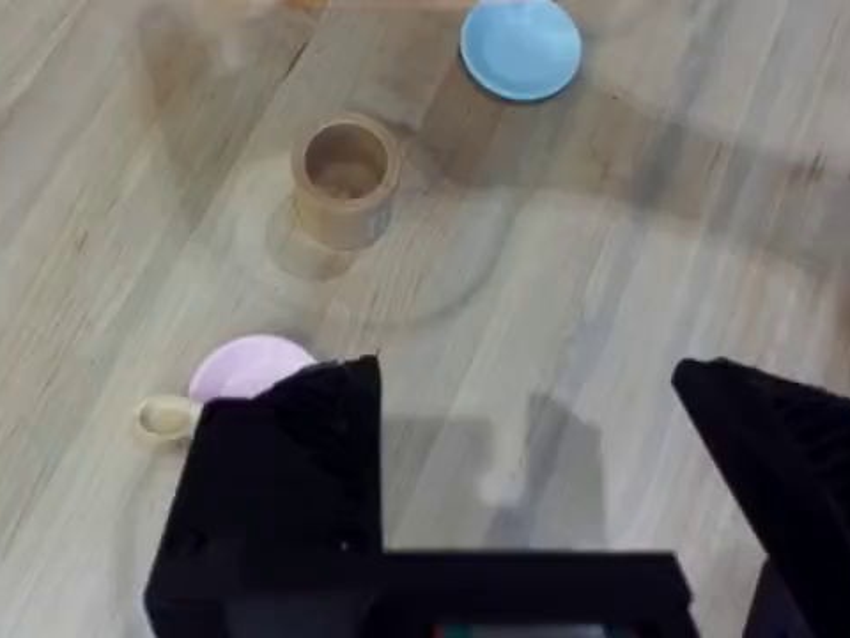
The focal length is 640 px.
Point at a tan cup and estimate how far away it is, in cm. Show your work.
Pixel: (346, 158)
Edge pixels: (346, 114), (346, 248)
Apparent size = 248 - 114 = 134 px
Physical size ≈ 7.6 cm
Depth = focal length * physical size / apparent size = 640 * 7.6 / 134 = 36.3 cm
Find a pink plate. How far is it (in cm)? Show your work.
Pixel: (255, 360)
Edge pixels: (190, 394), (293, 343)
Apparent size = sqrt((293 - 190)^2 + (394 - 343)^2) = 115 px
Physical size ≈ 6.2 cm
Depth = focal length * physical size / apparent size = 640 * 6.2 / 115 = 34.5 cm
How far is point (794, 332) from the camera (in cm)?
39.6
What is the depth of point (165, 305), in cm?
37.4
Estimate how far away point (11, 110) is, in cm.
39.5
